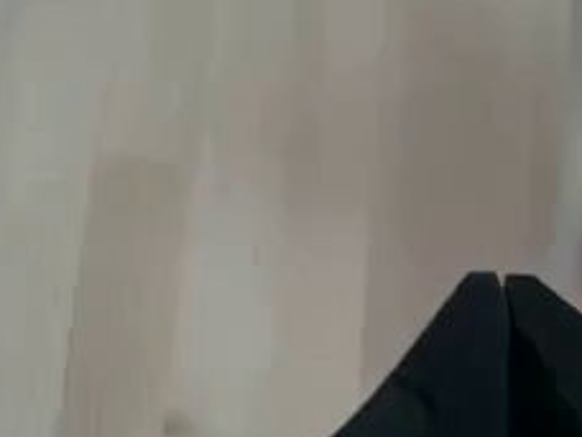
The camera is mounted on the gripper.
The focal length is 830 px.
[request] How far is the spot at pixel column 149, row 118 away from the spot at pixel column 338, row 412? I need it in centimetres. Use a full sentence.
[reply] The segment joining the spot at pixel column 149, row 118 and the spot at pixel column 338, row 412 has a length of 17.5 centimetres.
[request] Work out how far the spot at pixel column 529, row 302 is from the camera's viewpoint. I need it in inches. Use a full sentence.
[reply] In camera coordinates, the spot at pixel column 529, row 302 has a depth of 3.6 inches.
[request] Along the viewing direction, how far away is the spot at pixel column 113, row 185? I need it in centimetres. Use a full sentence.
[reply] The range from the camera to the spot at pixel column 113, row 185 is 42.2 centimetres.
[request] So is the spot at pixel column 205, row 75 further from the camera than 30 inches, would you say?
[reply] no
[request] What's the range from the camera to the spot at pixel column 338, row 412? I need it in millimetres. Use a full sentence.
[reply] The depth of the spot at pixel column 338, row 412 is 429 millimetres.
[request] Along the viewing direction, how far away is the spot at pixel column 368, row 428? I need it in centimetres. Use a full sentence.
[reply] The spot at pixel column 368, row 428 lies at roughly 6.7 centimetres from the camera.
